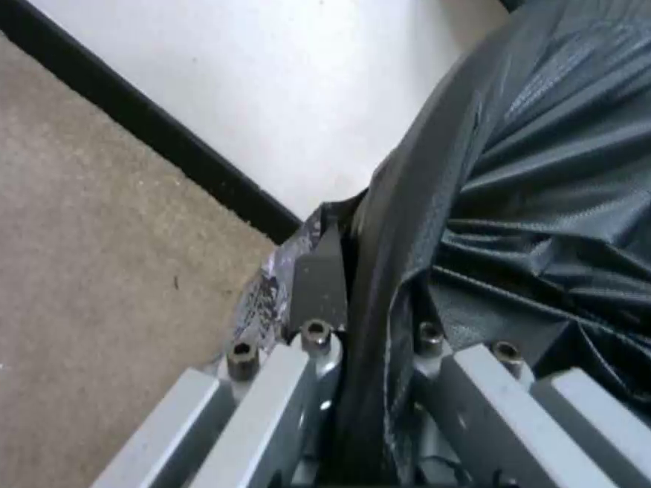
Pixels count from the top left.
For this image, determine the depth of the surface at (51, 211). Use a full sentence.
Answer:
The estimated depth of the surface at (51, 211) from the camera is 40.1 cm.
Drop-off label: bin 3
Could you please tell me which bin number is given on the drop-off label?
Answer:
Bin 3
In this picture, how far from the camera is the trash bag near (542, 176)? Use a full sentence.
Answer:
The trash bag near (542, 176) is at a depth of 15.3 cm.
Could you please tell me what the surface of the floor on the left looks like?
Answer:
Speckled
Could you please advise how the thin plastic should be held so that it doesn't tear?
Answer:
Grip it gently, without yanking
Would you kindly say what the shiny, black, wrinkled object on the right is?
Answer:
A plastic trash bag
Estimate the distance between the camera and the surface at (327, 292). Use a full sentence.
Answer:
The distance between the lens and the surface at (327, 292) is 11.6 cm.
